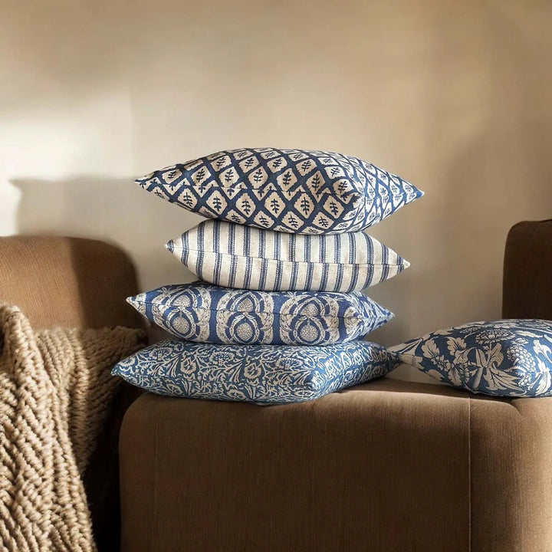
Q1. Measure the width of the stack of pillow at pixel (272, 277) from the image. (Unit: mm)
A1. approx. 519 mm

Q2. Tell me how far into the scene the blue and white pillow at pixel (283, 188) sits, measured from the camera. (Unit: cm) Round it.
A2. approx. 173 cm

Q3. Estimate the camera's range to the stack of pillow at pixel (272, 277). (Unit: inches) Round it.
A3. approx. 69 in

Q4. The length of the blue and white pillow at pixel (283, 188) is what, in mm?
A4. approx. 511 mm

